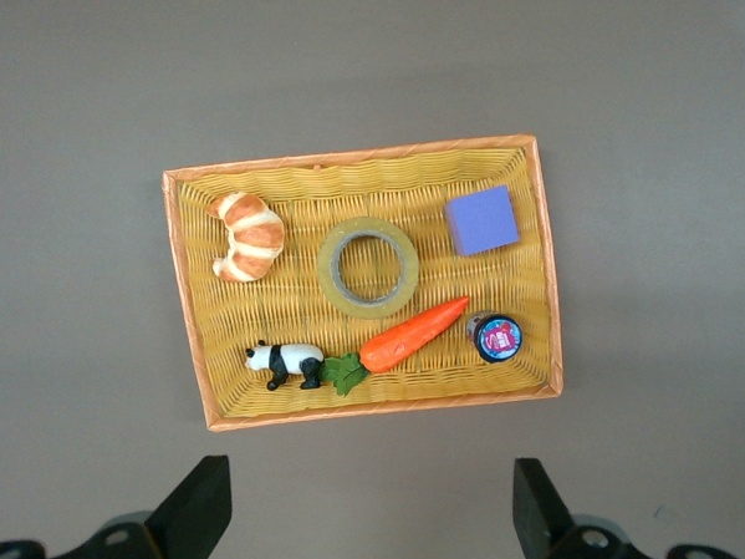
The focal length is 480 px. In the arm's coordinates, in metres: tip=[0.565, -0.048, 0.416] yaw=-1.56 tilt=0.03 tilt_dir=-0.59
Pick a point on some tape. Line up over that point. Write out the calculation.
Tape: pixel (355, 305)
Spot straight below the gripper: (388, 336)
Offset right in the picture ~ -0.036 m
Offset up in the picture ~ 0.037 m
Picture right, in the arm's axes = (cos(yaw), sin(yaw)) = (cos(-1.56), sin(-1.56)) = (0.011, -1.000)
Picture up, in the arm's axes = (-sin(yaw), cos(yaw)) = (1.000, 0.011)
Move = offset right * picture right + offset up * picture up = -0.036 * (0.011, -1.000) + 0.037 * (1.000, 0.011) = (0.037, 0.036) m
New position = tip + move = (0.565, -0.048) + (0.037, 0.036) = (0.602, -0.012) m
Length of the move = sqrt(0.037**2 + 0.036**2) = 0.052 m
Already lined up (within 0.02 m)? 0.052 >= 0.02, so no
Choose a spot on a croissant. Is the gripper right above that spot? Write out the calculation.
Croissant: pixel (255, 229)
Spot straight below the gripper: (388, 336)
Offset right in the picture ~ -0.140 m
Offset up in the picture ~ 0.122 m
Picture right, in the arm's axes = (cos(yaw), sin(yaw)) = (cos(-1.56), sin(-1.56)) = (0.011, -1.000)
Picture up, in the arm's axes = (-sin(yaw), cos(yaw)) = (1.000, 0.011)
Move = offset right * picture right + offset up * picture up = -0.140 * (0.011, -1.000) + 0.122 * (1.000, 0.011) = (0.120, 0.141) m
New position = tip + move = (0.565, -0.048) + (0.120, 0.141) = (0.685, 0.093) m
Length of the move = sqrt(0.120**2 + 0.141**2) = 0.185 m
Lined up (within 0.02 m)? 0.185 >= 0.02, so no
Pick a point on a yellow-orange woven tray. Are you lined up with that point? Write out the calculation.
Yellow-orange woven tray: pixel (402, 186)
Spot straight below the gripper: (388, 336)
Offset right in the picture ~ 0.019 m
Offset up in the picture ~ 0.172 m
Picture right, in the arm's axes = (cos(yaw), sin(yaw)) = (cos(-1.56), sin(-1.56)) = (0.011, -1.000)
Picture up, in the arm's axes = (-sin(yaw), cos(yaw)) = (1.000, 0.011)
Move = offset right * picture right + offset up * picture up = 0.019 * (0.011, -1.000) + 0.172 * (1.000, 0.011) = (0.172, -0.017) m
New position = tip + move = (0.565, -0.048) + (0.172, -0.017) = (0.737, -0.065) m
Length of the move = sqrt(0.172**2 + (-0.017)**2) = 0.173 m
Lined up (within 0.02 m)? 0.173 >= 0.02, so no
